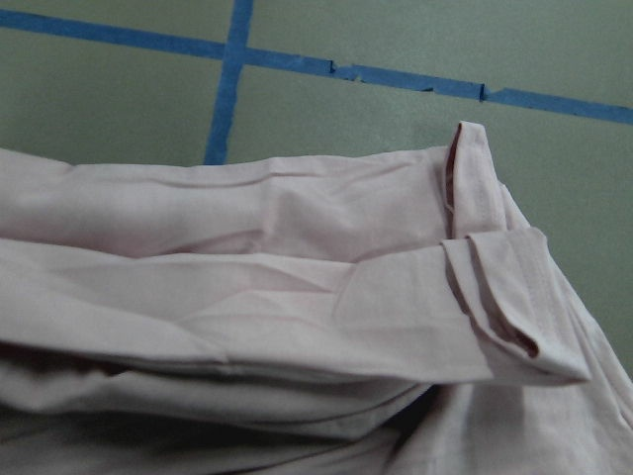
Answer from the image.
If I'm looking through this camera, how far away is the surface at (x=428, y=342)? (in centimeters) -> ~15.9 cm
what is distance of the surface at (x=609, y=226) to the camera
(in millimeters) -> ~219 mm
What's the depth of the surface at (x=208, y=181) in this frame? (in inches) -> ~7.6 in
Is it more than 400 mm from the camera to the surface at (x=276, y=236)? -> nope
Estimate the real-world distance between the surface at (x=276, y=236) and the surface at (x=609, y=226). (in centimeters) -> ~16.0 cm
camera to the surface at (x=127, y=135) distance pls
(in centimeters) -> ~20.1 cm
